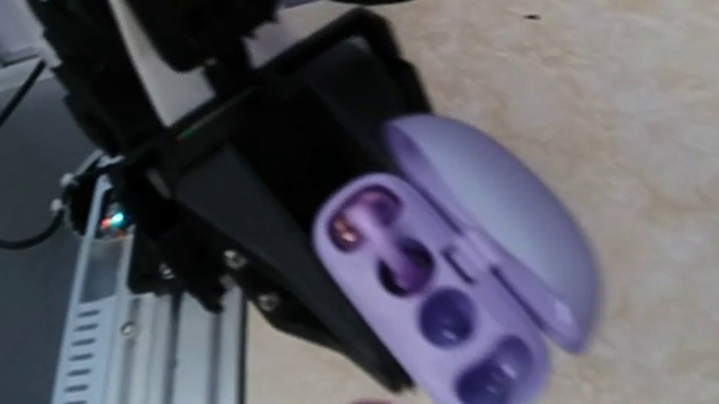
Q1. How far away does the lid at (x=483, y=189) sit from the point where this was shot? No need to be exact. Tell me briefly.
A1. 0.14 m or so.

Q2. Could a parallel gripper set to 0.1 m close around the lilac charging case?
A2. yep

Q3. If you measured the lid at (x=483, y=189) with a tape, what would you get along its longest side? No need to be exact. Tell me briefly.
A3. Somewhere around 0.06 m.

